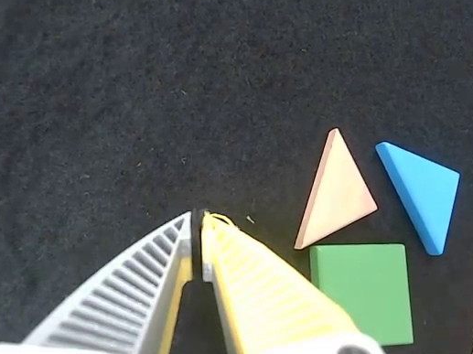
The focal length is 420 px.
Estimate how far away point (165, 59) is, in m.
0.164
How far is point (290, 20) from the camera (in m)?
0.175
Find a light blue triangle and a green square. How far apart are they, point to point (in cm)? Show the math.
Light blue triangle: pixel (422, 191), depth ≈ 16.1 cm
Green square: pixel (362, 292), depth ≈ 14.9 cm
Difference across the image ≈ 4.4 cm
Depth difference = 16.1 - 14.9 = 1.2 cm
Distance = sqrt(difference across the image^2 + depth difference^2) = sqrt(4.4^2 + 1.2^2) = 4.6 cm
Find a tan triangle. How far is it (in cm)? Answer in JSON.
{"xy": [337, 191], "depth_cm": 15.5}
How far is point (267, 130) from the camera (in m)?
0.164
